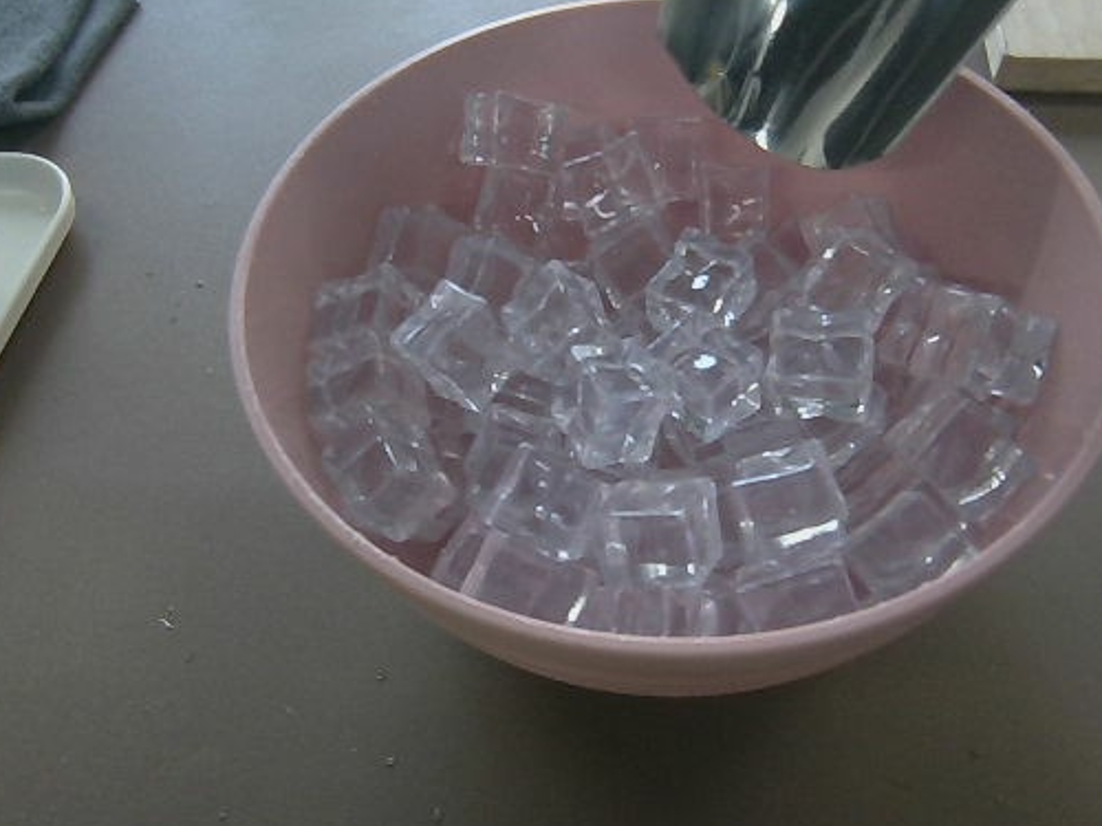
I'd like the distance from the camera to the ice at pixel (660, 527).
22.7 centimeters
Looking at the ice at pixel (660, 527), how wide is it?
2.6 centimeters
